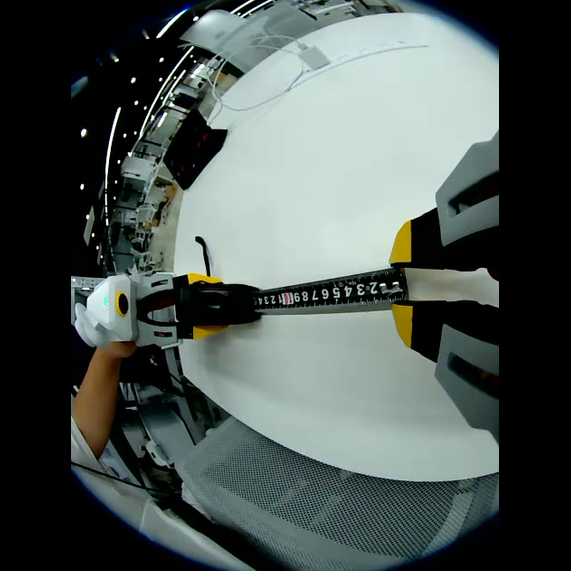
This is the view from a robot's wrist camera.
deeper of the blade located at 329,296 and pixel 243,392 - Pixel 243,392.
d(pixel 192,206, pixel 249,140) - 23.2 centimetres.
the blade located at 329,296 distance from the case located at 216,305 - 11.2 centimetres.
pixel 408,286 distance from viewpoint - 11.6 centimetres.
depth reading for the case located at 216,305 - 18.5 centimetres.
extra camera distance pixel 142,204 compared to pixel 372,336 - 328.1 centimetres.
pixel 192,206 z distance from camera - 41.6 centimetres.
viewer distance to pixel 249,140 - 27.0 centimetres.
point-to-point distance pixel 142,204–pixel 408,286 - 526.1 centimetres.
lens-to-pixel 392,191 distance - 12.4 centimetres.
